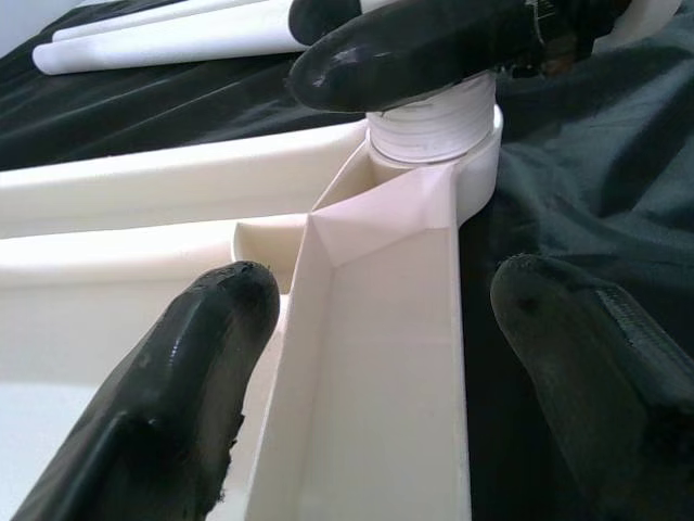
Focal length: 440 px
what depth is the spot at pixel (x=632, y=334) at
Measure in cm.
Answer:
6.5 centimeters
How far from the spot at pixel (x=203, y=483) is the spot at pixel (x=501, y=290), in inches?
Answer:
2.8 inches
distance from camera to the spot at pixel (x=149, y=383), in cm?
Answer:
5.9 centimeters
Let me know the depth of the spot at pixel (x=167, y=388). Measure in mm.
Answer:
58 millimeters
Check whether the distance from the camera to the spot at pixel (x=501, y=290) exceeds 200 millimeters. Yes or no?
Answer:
no
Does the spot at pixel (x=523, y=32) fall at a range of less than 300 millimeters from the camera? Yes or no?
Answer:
yes
